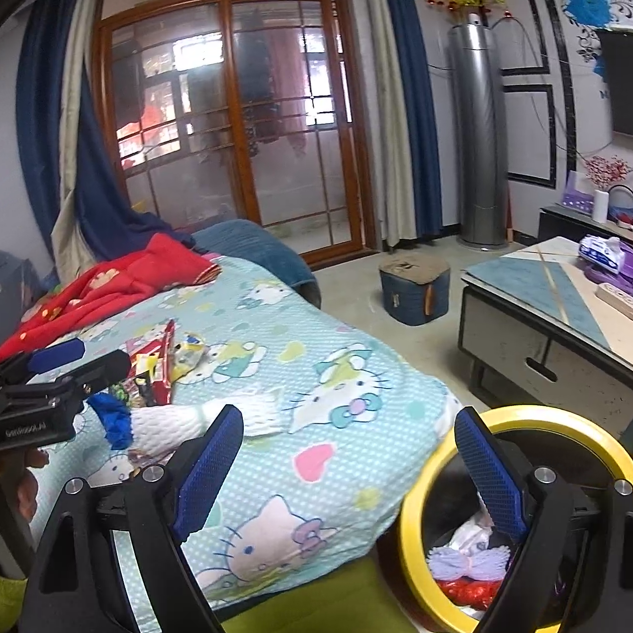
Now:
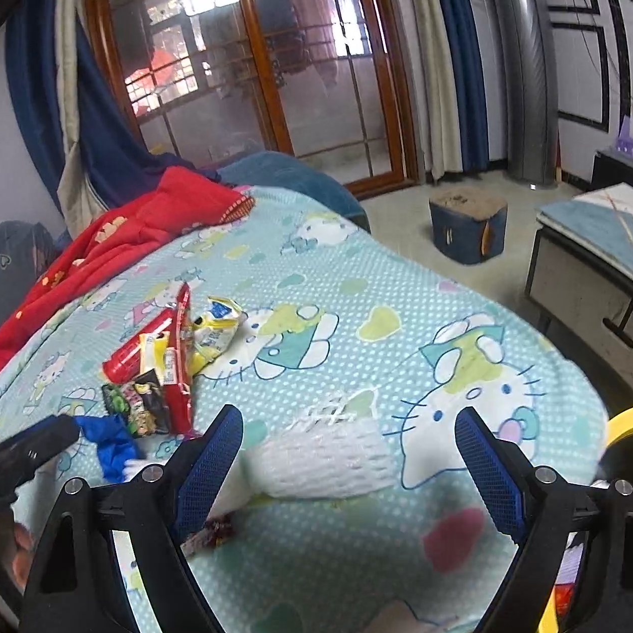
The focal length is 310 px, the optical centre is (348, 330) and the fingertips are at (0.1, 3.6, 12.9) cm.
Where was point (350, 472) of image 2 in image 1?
[253, 419]
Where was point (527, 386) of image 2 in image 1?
[377, 383]
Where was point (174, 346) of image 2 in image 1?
[163, 357]
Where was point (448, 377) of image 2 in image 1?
[327, 379]
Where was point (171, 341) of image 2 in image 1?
[161, 354]
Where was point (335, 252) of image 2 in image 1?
[272, 308]
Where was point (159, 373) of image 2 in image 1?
[151, 374]
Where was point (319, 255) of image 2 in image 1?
[261, 310]
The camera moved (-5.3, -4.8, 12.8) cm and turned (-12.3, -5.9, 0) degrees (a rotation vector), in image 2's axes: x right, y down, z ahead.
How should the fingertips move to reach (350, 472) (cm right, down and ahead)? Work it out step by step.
Match in image 1: (253, 419)
Lens distortion: small
Without the rotation = (253, 419) rotated by (12.3, 5.9, 0) degrees = (290, 349)
Parallax in y = 349 − 472 = -123 px
Pixels from centre = 349 − 330 = 19 px
Depth = (focal length × move down − pixels from centre × move ahead) / parallax = (310 × (-4.8) − 19 × 12.8) / (-123) = (-1488 − 243.2) / (-123) = -1731.2 / (-123) = 14.1 cm
Right of the camera ≈ 0.1 cm
Down from the camera ≈ 7.0 cm
From the fingertips = (right, down, depth) − fingertips = (0.1, 7.0, 14.1) − (0.1, 3.6, 12.9) = (0.0, 3.4, 1.2) cm
Between the fingers? no
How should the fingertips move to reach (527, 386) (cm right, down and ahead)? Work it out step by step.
Match in image 1: (377, 383)
Lens distortion: too large to triangulate
Estimated depth ≈ 16.8 cm
Right of the camera ≈ 11.2 cm
Down from the camera ≈ 3.5 cm
From the fingertips = (right, down, depth) − fingertips = (11.2, 3.5, 16.8) − (0.1, 3.6, 12.9) = (11.1, -0.1, 3.9) cm
Between the fingers? no
